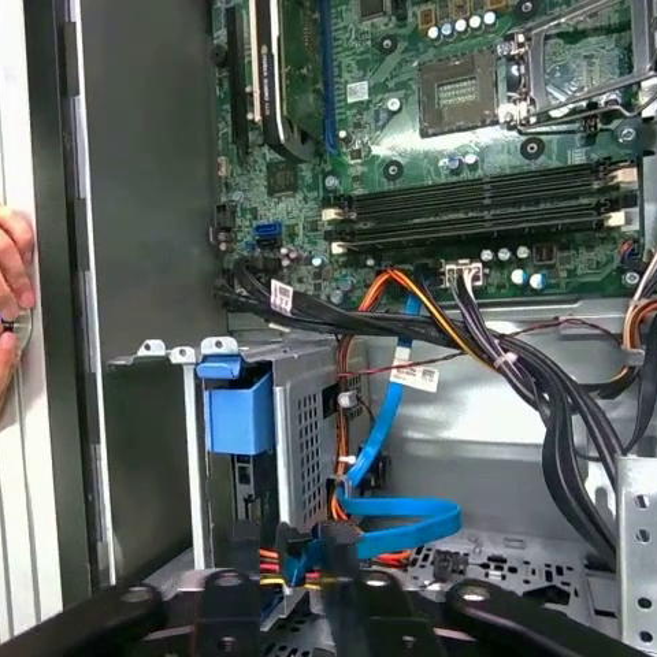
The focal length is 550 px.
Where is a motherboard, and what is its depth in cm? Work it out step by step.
Pixel: (444, 137)
Endpoints: (219, 153), (642, 153)
Apparent size = 642 − 219 = 423 px
Real size ≈ 24.6 cm
Distance from the camera = focal length × real size ÷ apparent size = 550 × 24.6 ÷ 423 = 32.0 cm
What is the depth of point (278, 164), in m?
0.357
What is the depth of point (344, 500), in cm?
26.5
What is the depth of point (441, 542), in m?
0.336
